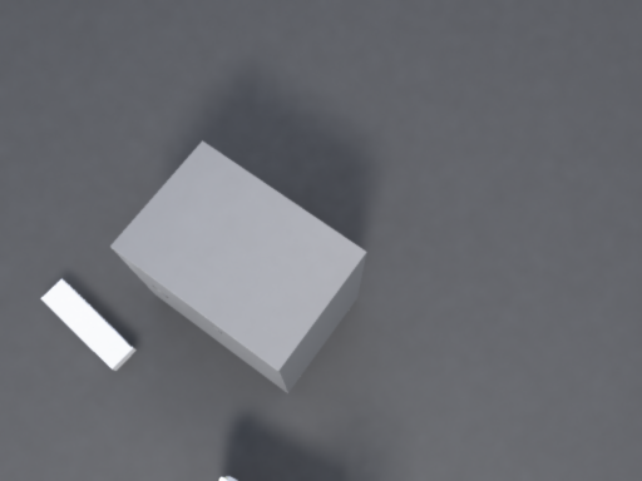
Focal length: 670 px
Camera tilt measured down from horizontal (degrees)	71
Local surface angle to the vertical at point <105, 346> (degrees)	90
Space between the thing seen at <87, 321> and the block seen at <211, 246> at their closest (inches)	1.3
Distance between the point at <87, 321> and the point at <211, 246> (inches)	5.1
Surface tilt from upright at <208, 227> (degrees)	90
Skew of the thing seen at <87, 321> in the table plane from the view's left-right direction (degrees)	42
